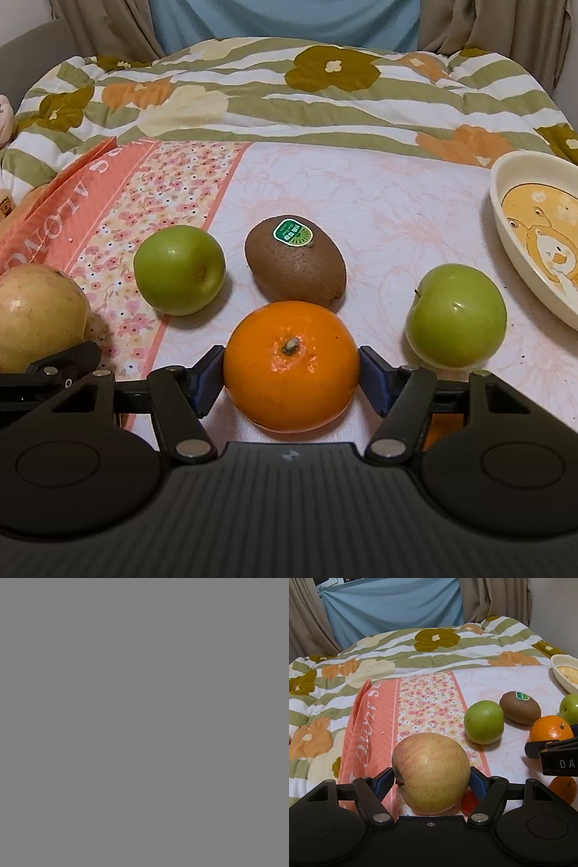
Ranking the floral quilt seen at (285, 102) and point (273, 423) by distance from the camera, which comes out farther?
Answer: The floral quilt seen at (285, 102).
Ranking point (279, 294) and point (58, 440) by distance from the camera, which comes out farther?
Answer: Point (279, 294).
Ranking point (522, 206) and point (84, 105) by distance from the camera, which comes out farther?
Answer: Point (84, 105).
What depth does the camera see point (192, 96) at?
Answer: Roughly 75.2 centimeters.
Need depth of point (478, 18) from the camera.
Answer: Roughly 67.9 centimeters.
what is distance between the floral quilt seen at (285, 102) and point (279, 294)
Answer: Roughly 65.3 centimeters.
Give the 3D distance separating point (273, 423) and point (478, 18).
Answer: Roughly 126.6 centimeters.
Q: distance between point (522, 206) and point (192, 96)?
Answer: Roughly 82.5 centimeters.
